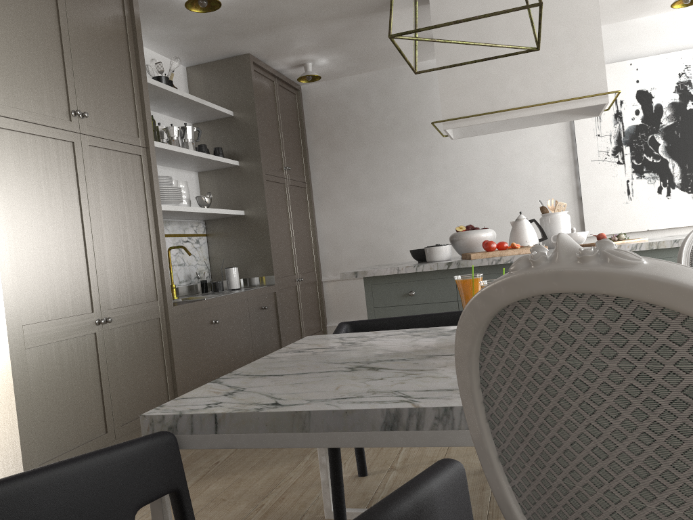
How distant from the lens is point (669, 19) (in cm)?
455

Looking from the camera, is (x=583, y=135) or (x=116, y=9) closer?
(x=116, y=9)

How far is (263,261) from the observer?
447 cm

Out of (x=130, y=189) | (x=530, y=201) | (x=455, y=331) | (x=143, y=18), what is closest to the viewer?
(x=455, y=331)

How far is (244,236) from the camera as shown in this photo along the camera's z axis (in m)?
4.51

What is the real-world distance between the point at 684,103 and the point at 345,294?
308cm

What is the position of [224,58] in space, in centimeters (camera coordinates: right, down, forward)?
(-91, -151, 449)

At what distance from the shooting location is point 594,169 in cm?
472

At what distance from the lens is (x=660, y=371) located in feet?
1.44

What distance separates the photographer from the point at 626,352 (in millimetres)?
451

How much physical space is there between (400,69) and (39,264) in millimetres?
3649

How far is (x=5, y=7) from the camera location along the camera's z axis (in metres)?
2.35

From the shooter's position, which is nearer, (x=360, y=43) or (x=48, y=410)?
(x=48, y=410)

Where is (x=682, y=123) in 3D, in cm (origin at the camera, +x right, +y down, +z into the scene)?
(253, -103, 452)

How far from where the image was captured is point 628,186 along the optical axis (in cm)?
465

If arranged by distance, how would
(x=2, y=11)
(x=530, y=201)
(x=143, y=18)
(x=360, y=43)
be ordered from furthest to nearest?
(x=530, y=201) → (x=360, y=43) → (x=143, y=18) → (x=2, y=11)

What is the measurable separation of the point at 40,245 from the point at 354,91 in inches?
137

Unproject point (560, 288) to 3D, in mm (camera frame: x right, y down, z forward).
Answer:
(164, 22, 460)

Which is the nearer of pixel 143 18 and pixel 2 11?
pixel 2 11

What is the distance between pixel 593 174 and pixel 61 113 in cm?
383

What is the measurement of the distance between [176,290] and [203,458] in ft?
5.68

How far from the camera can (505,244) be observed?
3.23 metres

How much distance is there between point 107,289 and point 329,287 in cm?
285
